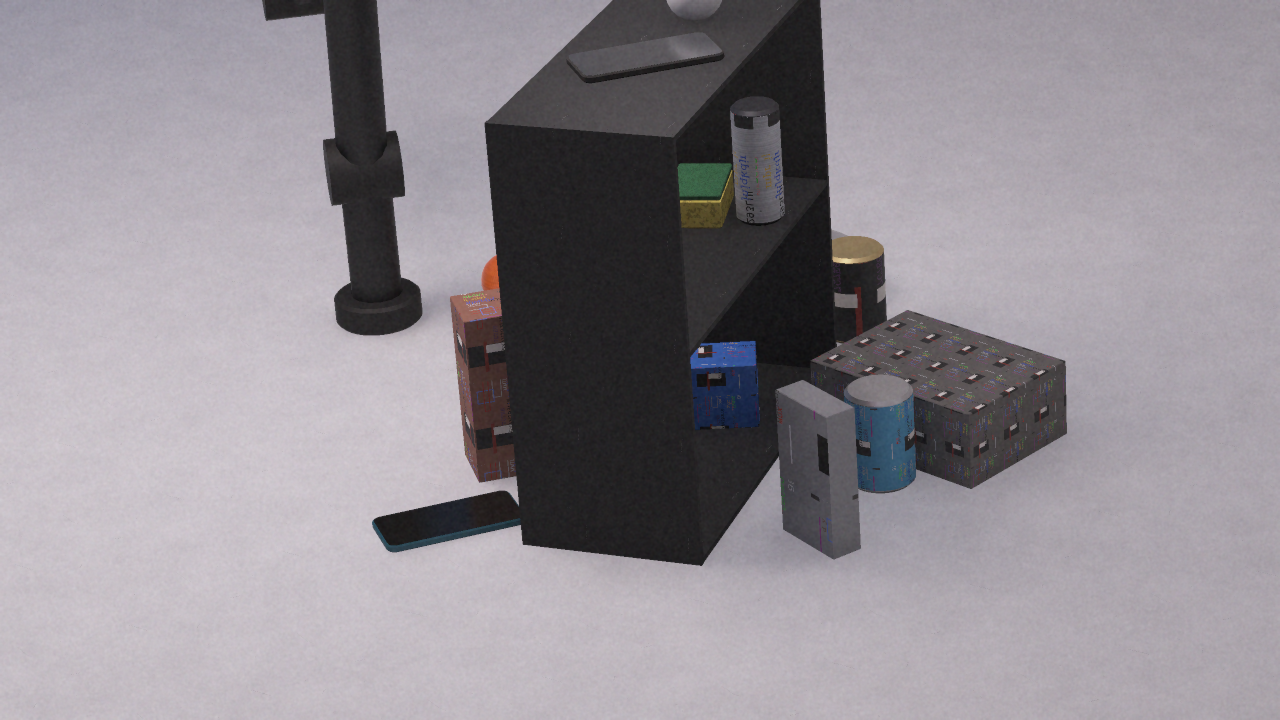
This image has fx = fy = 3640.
what is distance of the can near <757, 160> to the camera
=> It's about 3.93 m away.
how far point <1213, 478> from the phone near <645, 57>
=> Estimated: 0.76 m.
i need the depth for point <187, 635>
=> That's 3.73 m.
What's the range from the camera to the phone near <645, 57>?
=> I'd estimate 3.77 m.
Tell me the distance between point <77, 6> and the can near <757, 160>.
=> Roughly 1.89 m in a straight line.
quick q: the box near <483, 384> under 5 m from the cam? True or false?
=> true
